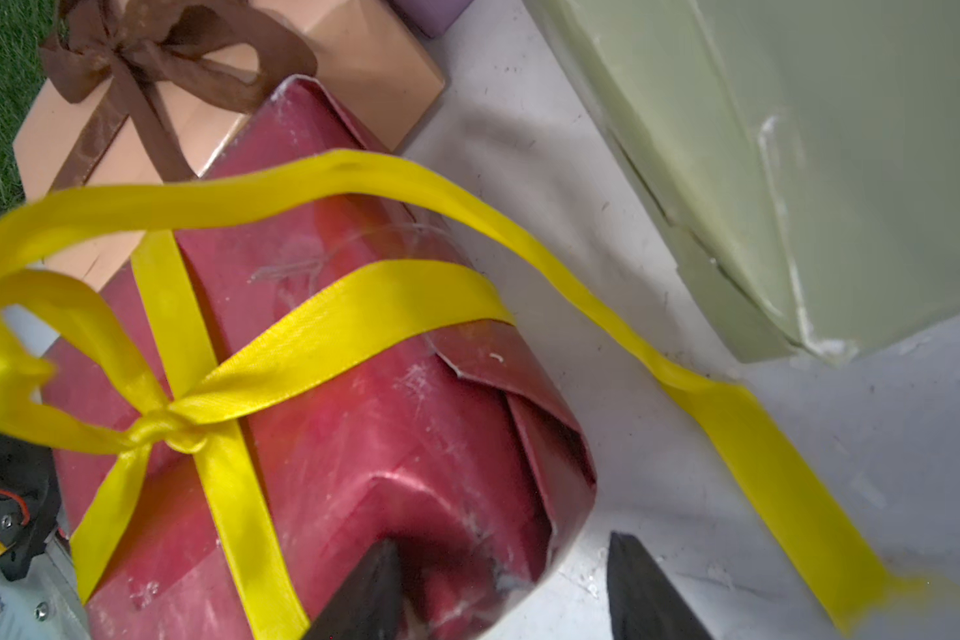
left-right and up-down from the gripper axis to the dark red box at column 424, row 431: 0.016 m left, 0.027 m up
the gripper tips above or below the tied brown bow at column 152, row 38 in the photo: below
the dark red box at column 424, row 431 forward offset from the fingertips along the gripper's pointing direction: 0.009 m
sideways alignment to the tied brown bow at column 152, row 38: 0.124 m left
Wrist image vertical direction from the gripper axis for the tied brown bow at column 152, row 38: up
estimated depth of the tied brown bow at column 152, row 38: 0.155 m
